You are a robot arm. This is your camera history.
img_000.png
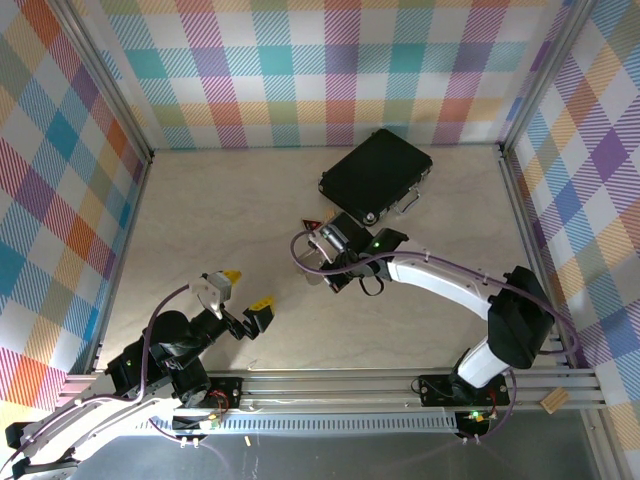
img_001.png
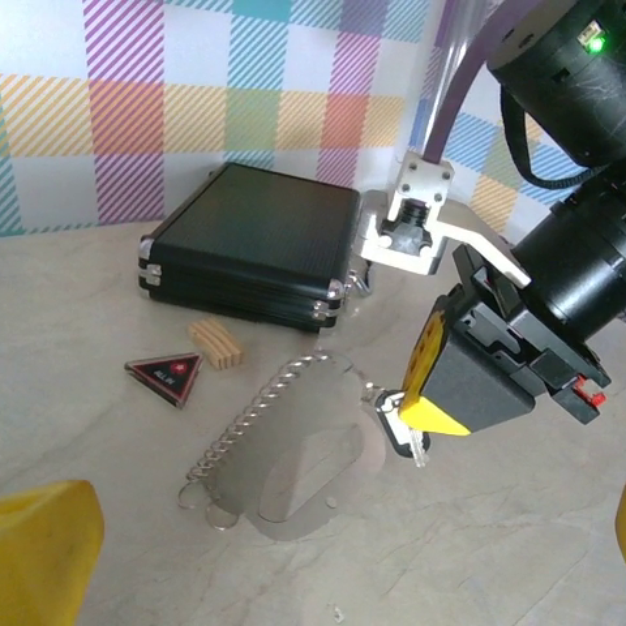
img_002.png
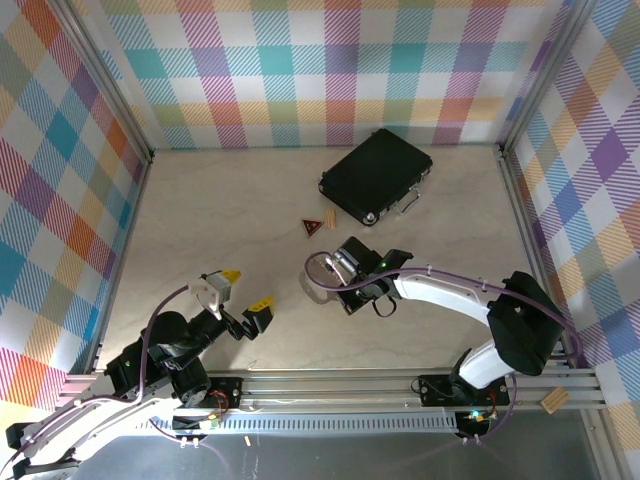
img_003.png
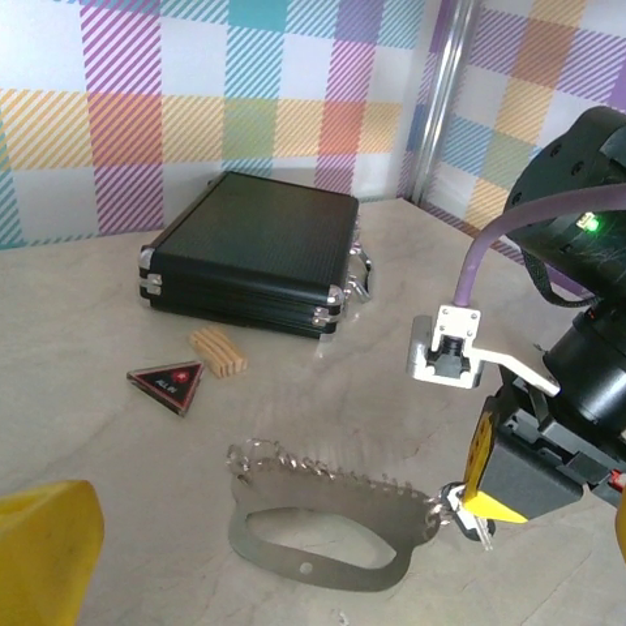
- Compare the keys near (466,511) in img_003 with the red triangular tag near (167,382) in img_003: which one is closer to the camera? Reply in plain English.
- Depth-wise, of the keys near (466,511) in img_003 and the red triangular tag near (167,382) in img_003, the nearer is the keys.
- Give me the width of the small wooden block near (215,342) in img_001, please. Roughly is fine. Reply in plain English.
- Measured across, the small wooden block near (215,342) in img_001 comes to 3 cm.
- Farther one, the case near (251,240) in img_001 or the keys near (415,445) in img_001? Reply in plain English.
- Comparing how far the case near (251,240) in img_001 and the keys near (415,445) in img_001 are from the camera, the farther is the case.
